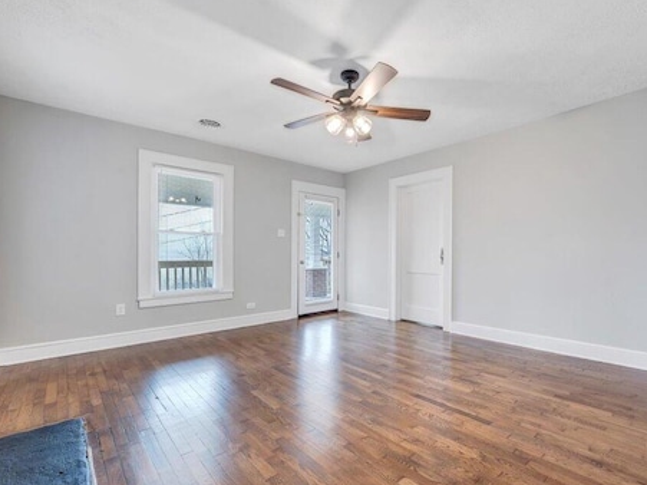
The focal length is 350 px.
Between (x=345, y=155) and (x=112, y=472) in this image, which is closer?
(x=112, y=472)

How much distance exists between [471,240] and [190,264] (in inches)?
144

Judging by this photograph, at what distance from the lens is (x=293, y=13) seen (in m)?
2.25

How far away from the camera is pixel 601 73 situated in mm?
2716

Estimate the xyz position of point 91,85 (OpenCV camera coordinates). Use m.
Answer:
(-1.98, -1.34, 3.41)

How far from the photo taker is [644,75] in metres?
2.70

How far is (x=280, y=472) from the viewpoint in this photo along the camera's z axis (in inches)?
66.3

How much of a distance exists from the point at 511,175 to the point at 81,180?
15.4ft

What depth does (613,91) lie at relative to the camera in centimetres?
299

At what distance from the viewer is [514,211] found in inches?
153

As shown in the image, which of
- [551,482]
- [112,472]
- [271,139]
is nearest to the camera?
[551,482]

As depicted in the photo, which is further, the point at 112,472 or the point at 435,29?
the point at 435,29

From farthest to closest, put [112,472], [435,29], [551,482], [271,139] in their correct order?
[271,139] → [435,29] → [112,472] → [551,482]

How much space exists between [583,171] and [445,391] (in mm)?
2608

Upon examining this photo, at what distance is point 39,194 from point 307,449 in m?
3.69

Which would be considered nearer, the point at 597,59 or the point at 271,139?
the point at 597,59

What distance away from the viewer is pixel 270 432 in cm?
208

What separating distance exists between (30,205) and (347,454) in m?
3.85

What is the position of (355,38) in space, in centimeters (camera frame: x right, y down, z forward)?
(23, -134, 242)

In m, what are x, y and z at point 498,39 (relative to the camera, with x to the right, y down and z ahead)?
(1.20, -1.36, 2.36)

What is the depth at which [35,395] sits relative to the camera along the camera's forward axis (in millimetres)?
2842

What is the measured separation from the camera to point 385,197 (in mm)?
5561

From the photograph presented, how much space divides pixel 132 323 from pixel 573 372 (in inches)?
183
